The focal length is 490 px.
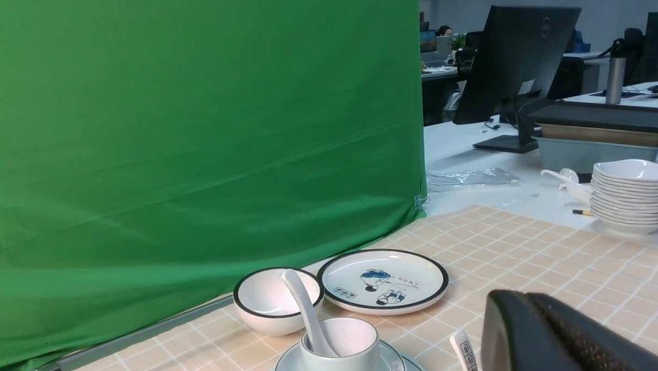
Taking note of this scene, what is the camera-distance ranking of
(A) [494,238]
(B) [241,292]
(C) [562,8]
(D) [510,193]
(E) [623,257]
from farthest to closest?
1. (C) [562,8]
2. (D) [510,193]
3. (A) [494,238]
4. (E) [623,257]
5. (B) [241,292]

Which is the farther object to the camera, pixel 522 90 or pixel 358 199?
pixel 522 90

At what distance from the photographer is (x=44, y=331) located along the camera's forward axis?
1.924 ft

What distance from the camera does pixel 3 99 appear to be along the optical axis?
20.77 inches

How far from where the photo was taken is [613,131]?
1183 millimetres

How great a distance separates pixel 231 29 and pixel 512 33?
933mm

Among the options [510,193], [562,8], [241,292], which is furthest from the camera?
[562,8]

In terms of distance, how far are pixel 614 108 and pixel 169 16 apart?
1223 millimetres

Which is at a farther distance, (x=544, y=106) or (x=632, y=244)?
(x=544, y=106)

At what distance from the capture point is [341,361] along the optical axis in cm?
42.4

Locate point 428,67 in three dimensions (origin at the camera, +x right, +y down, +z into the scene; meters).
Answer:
(0.921, -1.097, 4.599)

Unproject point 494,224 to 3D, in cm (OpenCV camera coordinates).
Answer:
(31.9, 7.6, 94.8)

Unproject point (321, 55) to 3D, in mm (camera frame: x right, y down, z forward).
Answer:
(-12, -200, 765)

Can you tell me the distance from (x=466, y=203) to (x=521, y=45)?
58.7 centimetres

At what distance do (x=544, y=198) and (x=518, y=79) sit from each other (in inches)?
20.62

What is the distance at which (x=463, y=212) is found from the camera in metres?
1.022

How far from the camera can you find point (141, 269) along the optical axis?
648 mm

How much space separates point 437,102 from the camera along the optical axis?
4.357m

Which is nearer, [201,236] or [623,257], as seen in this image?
[201,236]

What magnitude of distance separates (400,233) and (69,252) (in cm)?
55.5

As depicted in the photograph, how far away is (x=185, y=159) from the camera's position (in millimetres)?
665

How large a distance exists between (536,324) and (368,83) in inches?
30.67

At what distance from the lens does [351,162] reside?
849 millimetres
